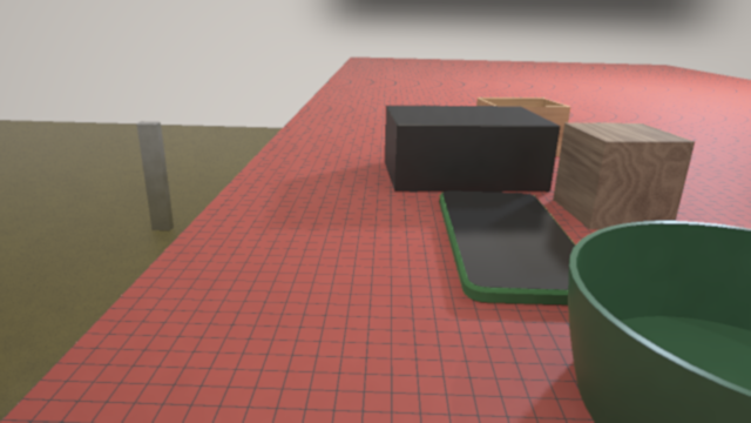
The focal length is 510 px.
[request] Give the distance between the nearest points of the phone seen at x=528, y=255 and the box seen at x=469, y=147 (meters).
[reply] About 0.019 meters.
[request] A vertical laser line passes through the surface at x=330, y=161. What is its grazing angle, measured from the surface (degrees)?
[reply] About 90 deg.
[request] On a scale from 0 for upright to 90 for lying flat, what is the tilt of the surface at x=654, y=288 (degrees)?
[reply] About 13 deg.
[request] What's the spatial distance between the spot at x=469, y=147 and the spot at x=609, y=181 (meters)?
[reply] About 0.100 meters.
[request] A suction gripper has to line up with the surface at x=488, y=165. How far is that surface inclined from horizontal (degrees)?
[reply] About 90 deg.
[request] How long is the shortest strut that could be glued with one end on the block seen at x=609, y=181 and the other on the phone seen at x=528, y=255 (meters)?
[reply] About 0.018 meters.
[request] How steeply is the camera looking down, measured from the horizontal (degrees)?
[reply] About 21 deg.
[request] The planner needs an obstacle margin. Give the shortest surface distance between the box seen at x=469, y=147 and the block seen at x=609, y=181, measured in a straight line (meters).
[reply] About 0.017 meters.
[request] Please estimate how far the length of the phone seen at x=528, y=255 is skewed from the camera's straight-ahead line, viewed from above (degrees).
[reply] About 1 deg.
